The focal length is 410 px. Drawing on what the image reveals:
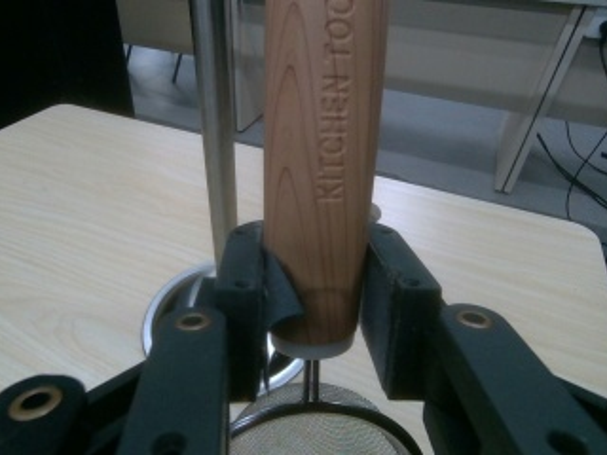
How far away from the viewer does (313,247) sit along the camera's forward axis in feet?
0.29

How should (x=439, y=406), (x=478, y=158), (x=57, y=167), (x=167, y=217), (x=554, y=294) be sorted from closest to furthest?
(x=439, y=406)
(x=554, y=294)
(x=167, y=217)
(x=57, y=167)
(x=478, y=158)

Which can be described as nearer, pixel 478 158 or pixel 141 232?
pixel 141 232

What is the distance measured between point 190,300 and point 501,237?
0.33m

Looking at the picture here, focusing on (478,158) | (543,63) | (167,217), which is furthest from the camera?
(478,158)

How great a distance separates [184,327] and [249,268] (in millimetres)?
19

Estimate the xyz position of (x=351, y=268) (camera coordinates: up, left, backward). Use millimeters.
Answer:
(-9, -10, -92)

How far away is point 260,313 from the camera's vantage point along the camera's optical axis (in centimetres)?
7.7

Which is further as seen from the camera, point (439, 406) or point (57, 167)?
point (57, 167)

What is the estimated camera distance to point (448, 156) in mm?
1999

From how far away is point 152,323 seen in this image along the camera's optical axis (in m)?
0.34

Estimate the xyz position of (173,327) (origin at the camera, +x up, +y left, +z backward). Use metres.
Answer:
(-0.017, 0.022, -0.068)

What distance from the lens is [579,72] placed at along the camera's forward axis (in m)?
1.44

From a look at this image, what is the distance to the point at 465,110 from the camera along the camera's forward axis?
237.0 centimetres

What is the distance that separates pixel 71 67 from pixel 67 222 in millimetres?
1145

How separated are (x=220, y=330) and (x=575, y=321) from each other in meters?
0.40

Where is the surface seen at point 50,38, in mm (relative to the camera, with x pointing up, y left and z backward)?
(588, 787, -1215)

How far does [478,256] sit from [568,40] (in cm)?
132.6

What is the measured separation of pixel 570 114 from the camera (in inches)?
60.12

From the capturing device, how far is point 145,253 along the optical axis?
1.322 ft

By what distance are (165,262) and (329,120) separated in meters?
0.35

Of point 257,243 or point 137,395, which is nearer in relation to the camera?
point 137,395

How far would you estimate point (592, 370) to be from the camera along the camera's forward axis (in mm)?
338
